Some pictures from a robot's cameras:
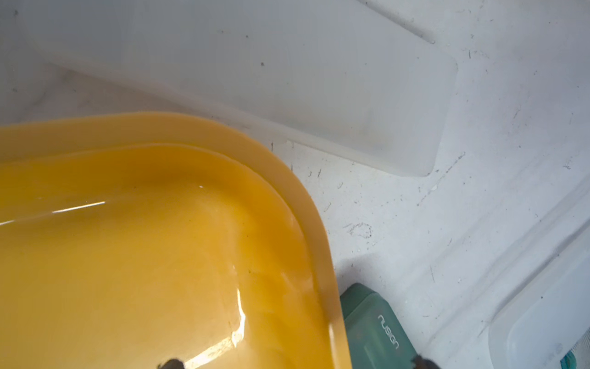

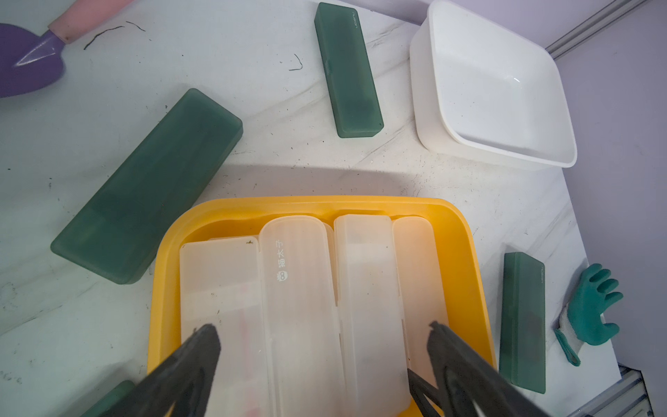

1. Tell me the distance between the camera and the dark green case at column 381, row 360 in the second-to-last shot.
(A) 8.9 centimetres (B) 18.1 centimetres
(B)
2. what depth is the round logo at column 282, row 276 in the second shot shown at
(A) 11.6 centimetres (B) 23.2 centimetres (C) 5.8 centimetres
(B)
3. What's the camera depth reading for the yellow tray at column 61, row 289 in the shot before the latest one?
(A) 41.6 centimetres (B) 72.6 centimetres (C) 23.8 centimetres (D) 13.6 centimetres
(D)
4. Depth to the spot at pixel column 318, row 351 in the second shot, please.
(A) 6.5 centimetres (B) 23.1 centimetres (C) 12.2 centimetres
(B)
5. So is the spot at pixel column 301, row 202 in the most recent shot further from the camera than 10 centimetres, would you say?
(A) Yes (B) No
(A)
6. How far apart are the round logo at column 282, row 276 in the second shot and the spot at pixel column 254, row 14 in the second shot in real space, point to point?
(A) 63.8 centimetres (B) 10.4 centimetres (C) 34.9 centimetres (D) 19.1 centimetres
(C)
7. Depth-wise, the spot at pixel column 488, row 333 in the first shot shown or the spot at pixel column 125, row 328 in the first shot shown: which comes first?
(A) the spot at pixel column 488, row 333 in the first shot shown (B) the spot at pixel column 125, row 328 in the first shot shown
(B)
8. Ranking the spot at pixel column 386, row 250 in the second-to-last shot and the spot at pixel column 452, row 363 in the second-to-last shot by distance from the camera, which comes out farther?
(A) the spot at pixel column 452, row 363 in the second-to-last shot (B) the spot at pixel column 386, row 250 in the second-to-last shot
(A)
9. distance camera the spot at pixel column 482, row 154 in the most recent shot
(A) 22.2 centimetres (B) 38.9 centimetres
(B)
